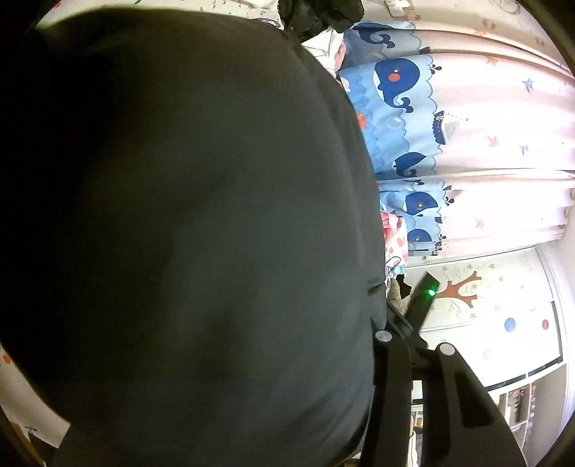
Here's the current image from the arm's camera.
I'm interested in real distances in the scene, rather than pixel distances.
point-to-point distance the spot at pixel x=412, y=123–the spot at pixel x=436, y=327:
150.3 centimetres.
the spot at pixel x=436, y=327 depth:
137.0 centimetres.
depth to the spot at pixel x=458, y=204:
103.1 centimetres.
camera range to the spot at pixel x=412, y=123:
83.4 centimetres.
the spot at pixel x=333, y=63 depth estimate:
65.2 centimetres.
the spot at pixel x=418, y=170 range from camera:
104.4 centimetres.
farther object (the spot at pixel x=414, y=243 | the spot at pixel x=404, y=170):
The spot at pixel x=414, y=243.
